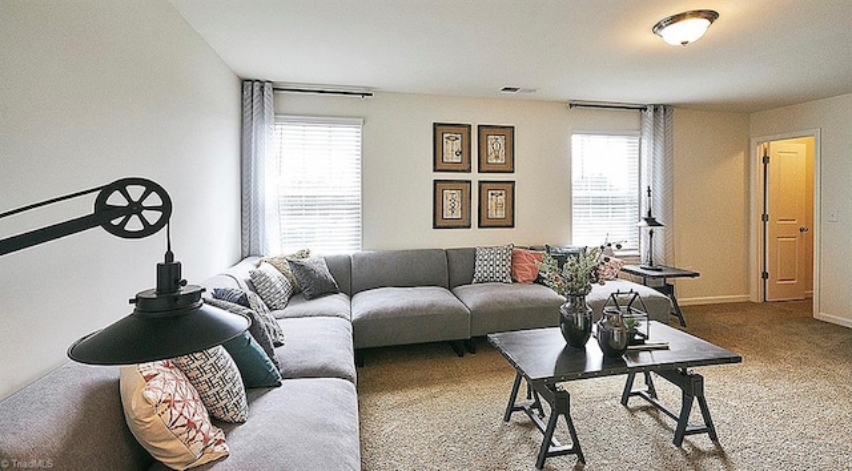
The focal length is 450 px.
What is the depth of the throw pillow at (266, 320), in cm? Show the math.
Opposite edges: (249, 290), (283, 345)
Physical span ≈ 35.8 cm
Span in the image = sqrt((283 - 249)^2 + (345 - 290)^2) = 65 px
Depth = focal length * physical span / span in the image = 450 * 35.8 / 65 = 247.8 cm
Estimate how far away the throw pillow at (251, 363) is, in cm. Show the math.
Opposite edges: (245, 331), (275, 387)
Physical span ≈ 27.5 cm
Span in the image = sqrt((275 - 245)^2 + (387 - 331)^2) = 64 px
Depth = focal length * physical span / span in the image = 450 * 27.5 / 64 = 193.4 cm
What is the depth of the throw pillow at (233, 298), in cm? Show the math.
Opposite edges: (211, 292), (249, 302)
Physical span ≈ 20.1 cm
Span in the image = sqrt((249 - 211)^2 + (302 - 292)^2) = 39 px
Depth = focal length * physical span / span in the image = 450 * 20.1 / 39 = 231.9 cm
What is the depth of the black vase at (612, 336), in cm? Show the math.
Opposite edges: (612, 308), (612, 357)
Physical span ≈ 24.5 cm
Span in the image = 357 - 308 = 49 px
Depth = focal length * physical span / span in the image = 450 * 24.5 / 49 = 225.0 cm
